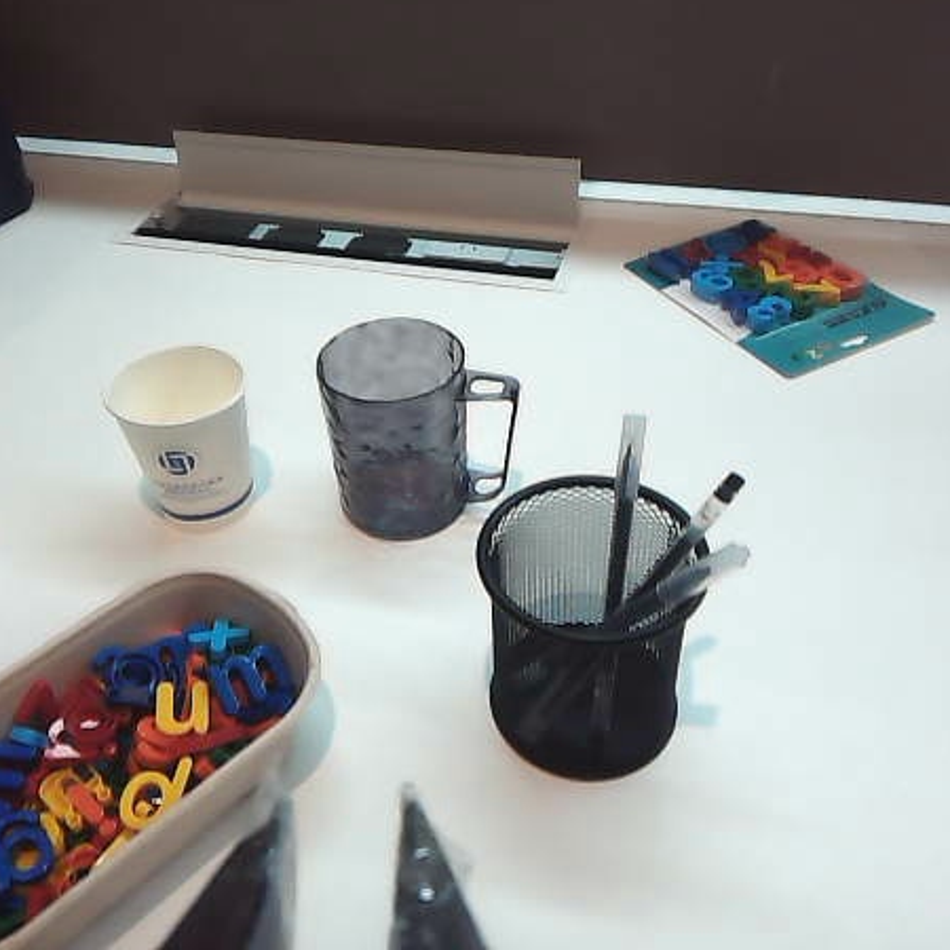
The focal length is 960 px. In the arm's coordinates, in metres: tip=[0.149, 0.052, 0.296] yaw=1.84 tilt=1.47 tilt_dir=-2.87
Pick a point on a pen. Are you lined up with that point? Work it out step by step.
Pen: pixel (697, 535)
Spot straight below the gripper: below the picture
Offset right in the picture ≈ 0.097 m
Offset up in the picture ≈ 0.223 m
Picture right, in the arm's axes = (cos(yaw), sin(yaw)) = (cos(1.84), sin(1.84)) = (-0.266, 0.964)
Picture up, in the arm's axes = (-sin(yaw), cos(yaw)) = (-0.964, -0.266)
Move = offset right · picture right + offset up · picture up = 0.097 · (-0.266, 0.964) + 0.223 · (-0.964, -0.266) = (-0.241, 0.034) m
New position = tip + move = (0.149, 0.052) + (-0.241, 0.034) = (-0.092, 0.086) m
Length of the move = √((-0.241)² + 0.034²) = 0.243 m
Lined up (within 0.02 m)? 0.243 ≥ 0.02, so no
